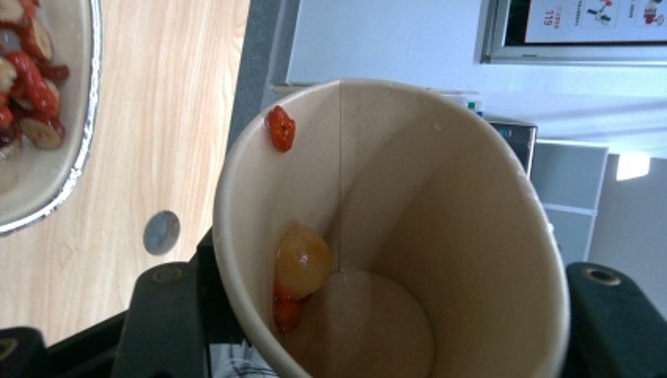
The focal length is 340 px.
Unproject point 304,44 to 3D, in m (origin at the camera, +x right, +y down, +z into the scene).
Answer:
(-0.129, -0.661, 1.567)

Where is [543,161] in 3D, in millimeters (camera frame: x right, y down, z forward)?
(1174, -152, 1889)

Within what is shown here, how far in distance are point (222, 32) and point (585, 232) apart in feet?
6.952

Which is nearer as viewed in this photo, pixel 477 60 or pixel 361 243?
pixel 361 243

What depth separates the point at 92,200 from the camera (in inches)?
11.54

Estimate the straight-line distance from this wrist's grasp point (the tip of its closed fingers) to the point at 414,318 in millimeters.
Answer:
54

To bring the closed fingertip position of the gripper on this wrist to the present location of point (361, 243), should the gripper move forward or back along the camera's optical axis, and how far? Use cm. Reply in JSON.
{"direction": "forward", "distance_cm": 3.6}

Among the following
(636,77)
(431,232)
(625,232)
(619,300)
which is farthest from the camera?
(625,232)

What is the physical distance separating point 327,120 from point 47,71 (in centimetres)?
13.2

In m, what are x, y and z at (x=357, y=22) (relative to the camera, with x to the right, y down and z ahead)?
(0.110, -0.718, 1.474)

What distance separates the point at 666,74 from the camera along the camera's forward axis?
112.7 cm

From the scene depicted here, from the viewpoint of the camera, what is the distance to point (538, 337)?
0.061 meters

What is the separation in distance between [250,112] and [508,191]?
148.6 cm

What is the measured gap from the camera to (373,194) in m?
0.133

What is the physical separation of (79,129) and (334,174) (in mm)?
122

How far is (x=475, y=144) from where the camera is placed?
91 millimetres

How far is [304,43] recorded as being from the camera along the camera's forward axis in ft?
5.142

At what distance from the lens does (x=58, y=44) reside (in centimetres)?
15.5

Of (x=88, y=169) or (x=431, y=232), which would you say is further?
(x=88, y=169)

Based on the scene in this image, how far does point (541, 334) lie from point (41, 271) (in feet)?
1.100

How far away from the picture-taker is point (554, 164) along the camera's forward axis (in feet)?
6.146

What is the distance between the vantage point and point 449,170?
4.00 inches

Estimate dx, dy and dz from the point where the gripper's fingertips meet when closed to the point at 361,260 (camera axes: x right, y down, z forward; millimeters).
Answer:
(4, 26, 41)

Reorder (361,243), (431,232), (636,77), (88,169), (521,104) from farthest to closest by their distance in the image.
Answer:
(521,104), (636,77), (88,169), (361,243), (431,232)

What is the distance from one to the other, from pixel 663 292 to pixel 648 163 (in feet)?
2.230

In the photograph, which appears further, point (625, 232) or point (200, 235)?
point (625, 232)

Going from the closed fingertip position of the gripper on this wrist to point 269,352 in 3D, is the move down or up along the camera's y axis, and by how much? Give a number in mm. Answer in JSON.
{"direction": "down", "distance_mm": 20}
